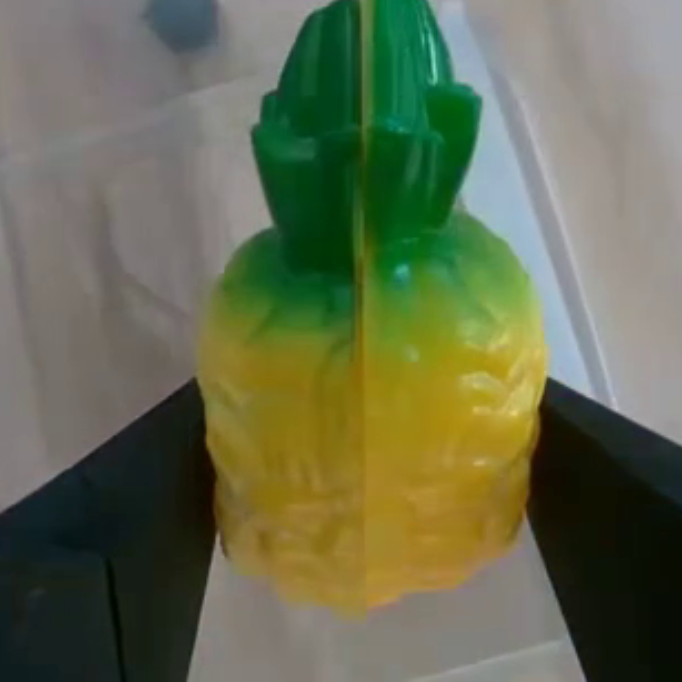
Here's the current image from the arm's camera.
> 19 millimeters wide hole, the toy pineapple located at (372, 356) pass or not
no
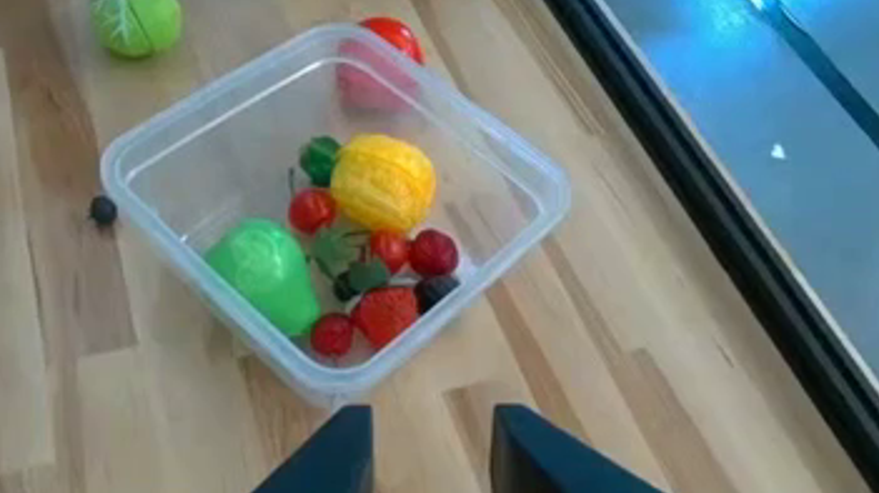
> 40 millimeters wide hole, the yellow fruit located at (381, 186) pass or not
no
